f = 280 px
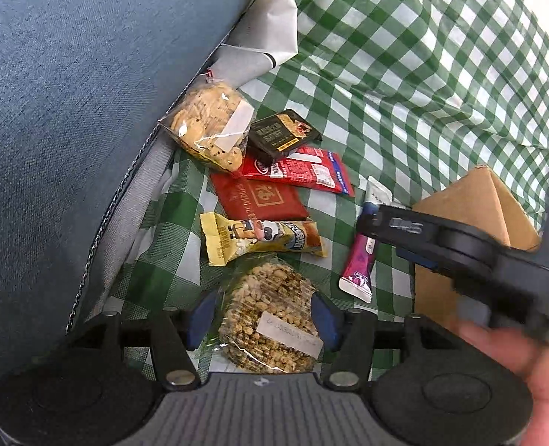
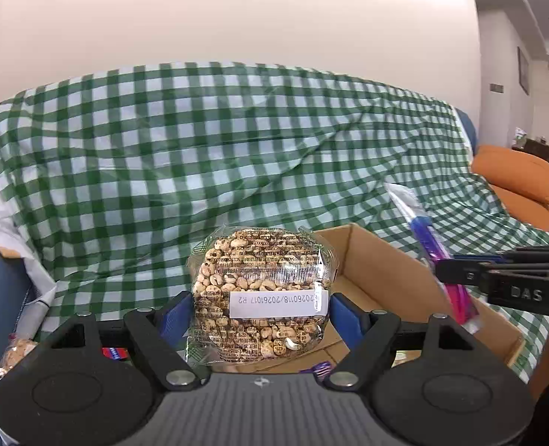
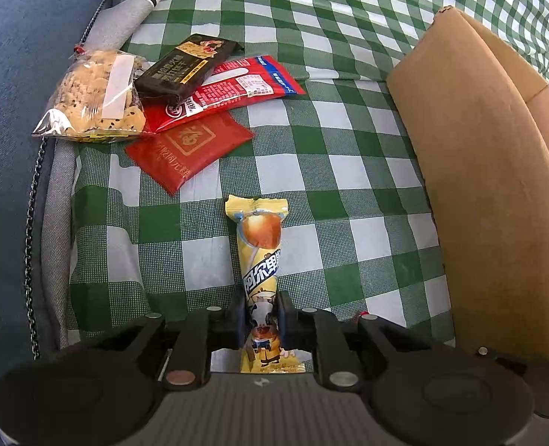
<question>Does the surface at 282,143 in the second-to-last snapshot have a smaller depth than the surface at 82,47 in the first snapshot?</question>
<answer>No</answer>
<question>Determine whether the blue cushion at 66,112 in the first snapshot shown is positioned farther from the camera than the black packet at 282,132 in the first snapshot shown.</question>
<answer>No</answer>
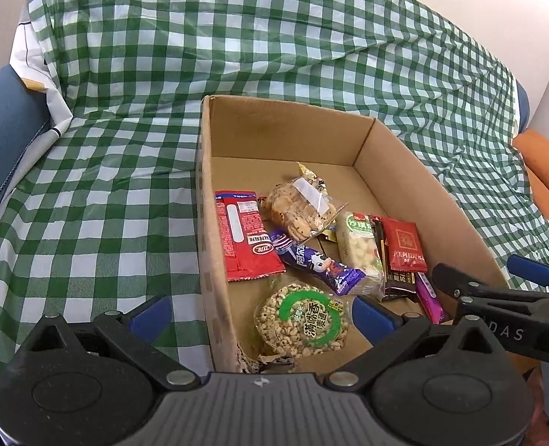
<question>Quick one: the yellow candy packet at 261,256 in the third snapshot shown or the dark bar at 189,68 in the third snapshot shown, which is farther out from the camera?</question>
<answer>The dark bar</answer>
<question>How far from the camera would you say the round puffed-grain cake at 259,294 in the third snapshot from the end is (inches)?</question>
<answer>5.3 inches</answer>
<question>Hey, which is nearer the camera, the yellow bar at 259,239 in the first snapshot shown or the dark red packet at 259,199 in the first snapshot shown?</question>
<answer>The yellow bar</answer>
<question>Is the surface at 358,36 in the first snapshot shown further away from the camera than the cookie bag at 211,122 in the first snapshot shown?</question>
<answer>Yes</answer>
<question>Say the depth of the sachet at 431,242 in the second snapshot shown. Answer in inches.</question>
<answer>8.3 inches</answer>
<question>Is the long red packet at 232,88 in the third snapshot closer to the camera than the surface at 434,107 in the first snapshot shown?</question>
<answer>Yes</answer>
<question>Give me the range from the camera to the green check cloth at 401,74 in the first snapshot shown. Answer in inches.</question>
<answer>15.6 inches</answer>
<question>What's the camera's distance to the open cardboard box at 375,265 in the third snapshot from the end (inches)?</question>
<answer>16.9 inches</answer>
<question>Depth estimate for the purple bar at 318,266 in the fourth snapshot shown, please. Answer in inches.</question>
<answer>10.5 inches</answer>
